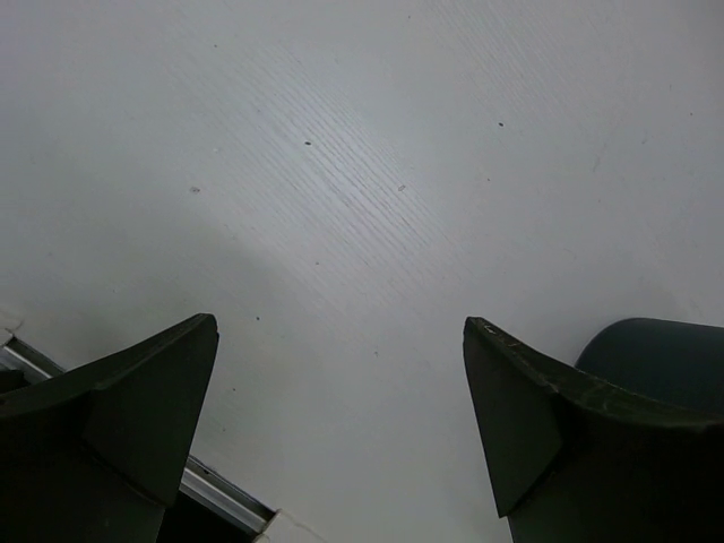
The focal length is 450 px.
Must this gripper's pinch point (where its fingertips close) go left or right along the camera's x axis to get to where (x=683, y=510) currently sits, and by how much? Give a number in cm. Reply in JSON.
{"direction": "right", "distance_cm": 4.6}

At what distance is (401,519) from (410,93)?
0.33 metres

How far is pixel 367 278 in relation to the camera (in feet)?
1.05

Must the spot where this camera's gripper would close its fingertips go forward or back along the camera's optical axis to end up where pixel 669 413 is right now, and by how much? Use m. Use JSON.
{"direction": "back", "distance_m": 0.080}

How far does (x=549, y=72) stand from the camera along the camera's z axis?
1.169ft

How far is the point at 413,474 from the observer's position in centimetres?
34.9

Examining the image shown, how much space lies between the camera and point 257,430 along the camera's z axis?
304 mm

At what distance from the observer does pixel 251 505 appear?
0.31m

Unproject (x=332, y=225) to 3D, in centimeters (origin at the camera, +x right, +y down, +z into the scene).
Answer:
(-1.5, -3.5, 30.8)

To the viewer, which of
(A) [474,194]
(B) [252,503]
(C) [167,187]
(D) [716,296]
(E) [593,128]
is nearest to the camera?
(C) [167,187]

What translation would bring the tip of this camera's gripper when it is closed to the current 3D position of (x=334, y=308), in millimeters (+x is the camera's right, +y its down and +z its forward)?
(-8, 6, 165)

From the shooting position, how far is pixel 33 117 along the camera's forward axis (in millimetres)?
246

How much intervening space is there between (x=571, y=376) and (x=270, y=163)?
0.24 metres

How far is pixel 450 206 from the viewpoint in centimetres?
33.7

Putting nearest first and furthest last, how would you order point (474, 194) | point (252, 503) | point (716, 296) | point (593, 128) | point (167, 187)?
point (167, 187)
point (252, 503)
point (474, 194)
point (593, 128)
point (716, 296)

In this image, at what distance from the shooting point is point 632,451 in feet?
0.19

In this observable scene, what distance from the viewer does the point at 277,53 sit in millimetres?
286

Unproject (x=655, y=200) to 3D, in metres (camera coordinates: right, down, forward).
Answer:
(0.280, -0.070, 0.407)

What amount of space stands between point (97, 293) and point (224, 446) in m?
0.13

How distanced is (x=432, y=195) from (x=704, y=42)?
0.32m

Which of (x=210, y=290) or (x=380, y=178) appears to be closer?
(x=210, y=290)

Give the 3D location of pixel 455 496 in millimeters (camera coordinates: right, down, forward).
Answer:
(84, 181, 364)

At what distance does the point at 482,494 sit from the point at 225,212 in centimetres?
30.9

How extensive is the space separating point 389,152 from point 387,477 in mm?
245

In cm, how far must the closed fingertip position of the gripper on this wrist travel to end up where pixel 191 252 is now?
16.5

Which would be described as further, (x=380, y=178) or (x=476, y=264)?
(x=476, y=264)

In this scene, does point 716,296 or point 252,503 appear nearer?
point 252,503
